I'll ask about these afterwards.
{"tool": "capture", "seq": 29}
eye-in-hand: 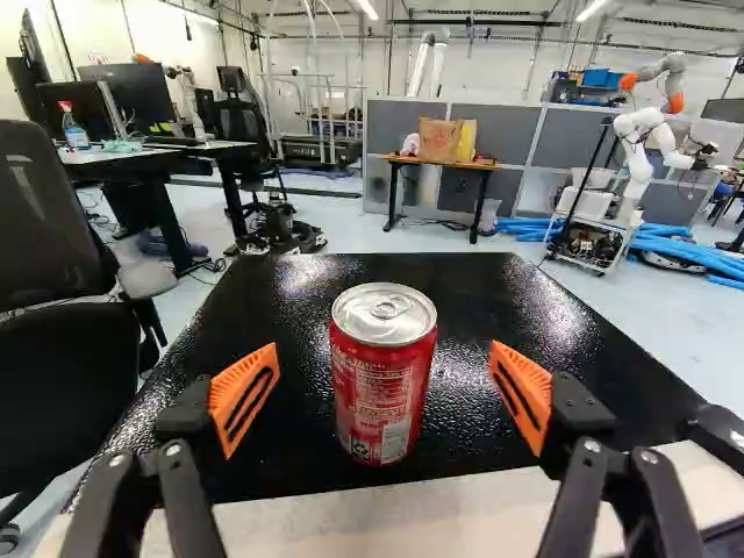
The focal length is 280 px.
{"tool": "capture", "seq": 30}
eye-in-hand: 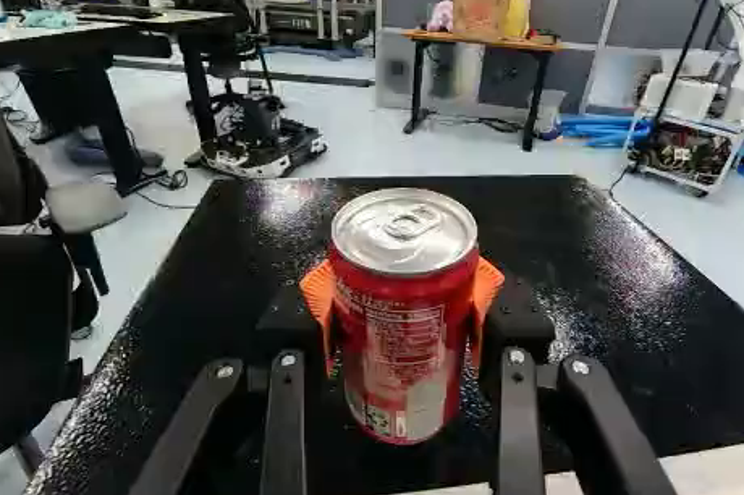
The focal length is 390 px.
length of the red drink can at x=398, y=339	12 cm
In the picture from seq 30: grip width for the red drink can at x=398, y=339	5 cm
